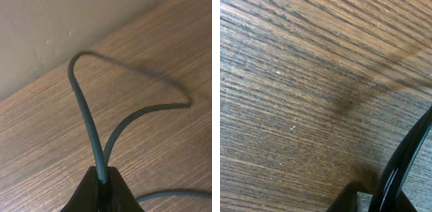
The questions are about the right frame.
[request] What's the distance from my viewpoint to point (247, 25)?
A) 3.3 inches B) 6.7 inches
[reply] A
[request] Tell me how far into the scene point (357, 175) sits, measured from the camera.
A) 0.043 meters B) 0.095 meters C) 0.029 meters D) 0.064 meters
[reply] B
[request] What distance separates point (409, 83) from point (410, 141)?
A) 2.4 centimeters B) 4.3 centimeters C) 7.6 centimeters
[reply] A
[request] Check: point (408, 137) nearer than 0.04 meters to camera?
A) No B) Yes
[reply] A
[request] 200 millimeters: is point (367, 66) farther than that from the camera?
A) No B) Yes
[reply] A
